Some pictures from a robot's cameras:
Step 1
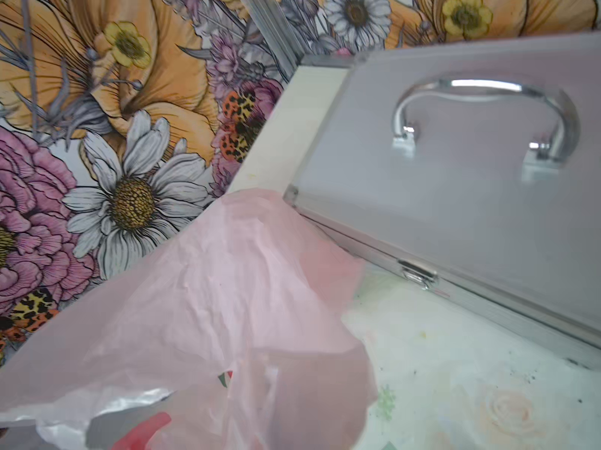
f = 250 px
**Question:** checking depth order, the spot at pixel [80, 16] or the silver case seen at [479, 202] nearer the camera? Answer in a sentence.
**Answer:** Out of the spot at pixel [80, 16] and the silver case seen at [479, 202], closest to the camera is the silver case seen at [479, 202].

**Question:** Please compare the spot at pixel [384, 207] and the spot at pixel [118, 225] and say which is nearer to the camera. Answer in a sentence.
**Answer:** For the spot at pixel [384, 207] versus the spot at pixel [118, 225], closer to the camera is the spot at pixel [384, 207].

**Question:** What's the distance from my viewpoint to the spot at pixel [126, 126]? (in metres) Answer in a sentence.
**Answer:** From the viewpoint of this photo, the spot at pixel [126, 126] is 0.427 m away.

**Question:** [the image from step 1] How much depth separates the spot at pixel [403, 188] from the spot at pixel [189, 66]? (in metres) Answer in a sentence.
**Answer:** The spot at pixel [189, 66] is more remote from the camera than the spot at pixel [403, 188] by 0.270 m.

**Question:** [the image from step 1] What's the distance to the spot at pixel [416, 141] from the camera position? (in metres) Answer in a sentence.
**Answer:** The spot at pixel [416, 141] is at a depth of 0.193 m.

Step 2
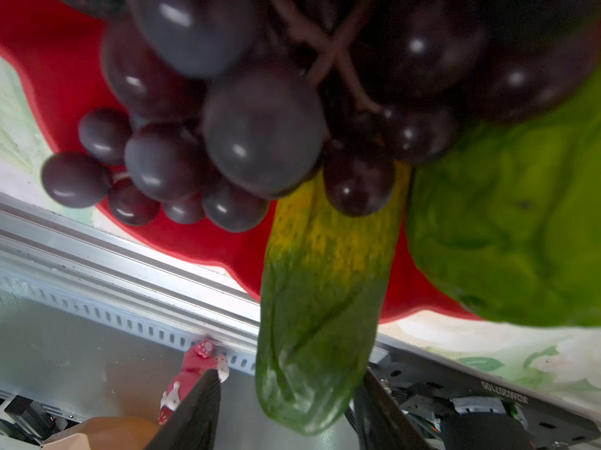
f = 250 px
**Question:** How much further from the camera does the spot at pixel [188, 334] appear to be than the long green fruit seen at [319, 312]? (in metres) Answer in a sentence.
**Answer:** The additional distance from the camera to the spot at pixel [188, 334], beyond the long green fruit seen at [319, 312], is 0.158 m.

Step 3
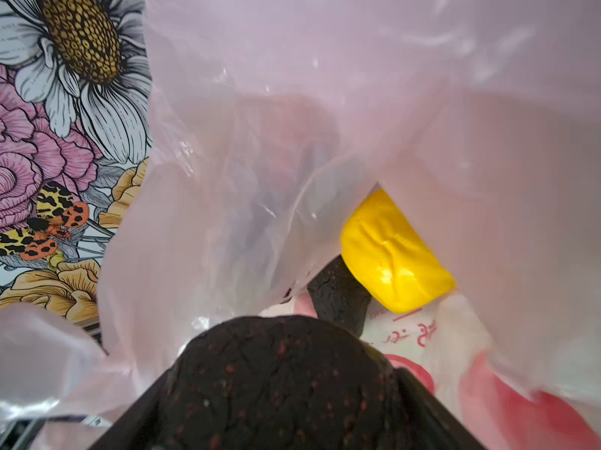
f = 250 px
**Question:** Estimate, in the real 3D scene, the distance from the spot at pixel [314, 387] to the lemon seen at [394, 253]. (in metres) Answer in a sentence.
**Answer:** The estimated distance from the lemon seen at [394, 253] to the spot at pixel [314, 387] is 0.096 m.

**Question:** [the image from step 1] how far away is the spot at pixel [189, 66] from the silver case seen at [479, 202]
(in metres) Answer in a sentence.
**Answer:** Measured point to point, the silver case seen at [479, 202] and the spot at pixel [189, 66] are 0.502 m apart.

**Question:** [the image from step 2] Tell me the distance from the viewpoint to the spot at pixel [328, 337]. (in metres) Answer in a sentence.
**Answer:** The estimated depth of the spot at pixel [328, 337] from the camera is 0.077 m.

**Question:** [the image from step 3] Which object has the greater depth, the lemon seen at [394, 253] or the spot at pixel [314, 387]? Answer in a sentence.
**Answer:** Of the lemon seen at [394, 253] and the spot at pixel [314, 387], the more distant from the viewpoint is the lemon seen at [394, 253].

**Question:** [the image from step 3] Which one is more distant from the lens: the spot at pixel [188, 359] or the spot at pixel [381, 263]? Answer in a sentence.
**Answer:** Of the spot at pixel [188, 359] and the spot at pixel [381, 263], the camera is farther from the spot at pixel [381, 263].

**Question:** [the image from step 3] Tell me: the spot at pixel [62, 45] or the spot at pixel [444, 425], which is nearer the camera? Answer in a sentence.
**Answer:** Between the spot at pixel [62, 45] and the spot at pixel [444, 425], the one that comes first in depth is the spot at pixel [444, 425].

